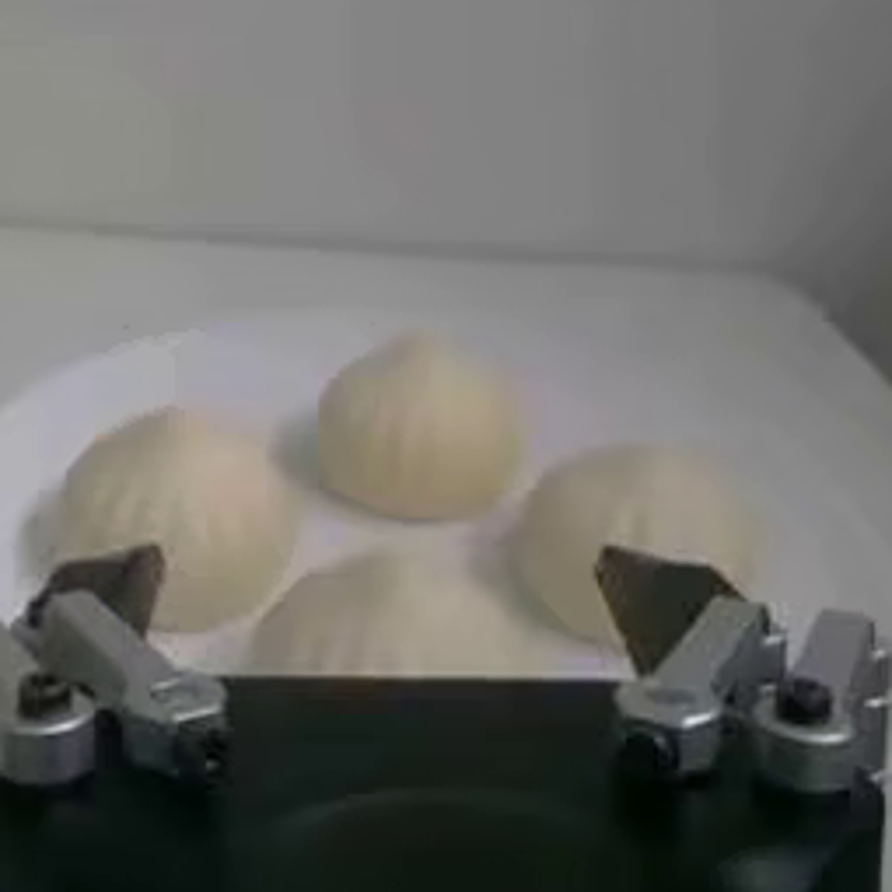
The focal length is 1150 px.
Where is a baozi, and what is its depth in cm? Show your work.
Position in the image: (414, 425)
Opposite edges: (316, 425), (522, 425)
Size in the image = 522 − 316 = 206 px
Physical size ≈ 7.6 cm
Distance = focal length × physical size ÷ size in the image = 1150 × 7.6 ÷ 206 = 42.4 cm
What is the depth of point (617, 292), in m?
0.67
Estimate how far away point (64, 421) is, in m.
0.42
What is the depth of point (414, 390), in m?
0.41
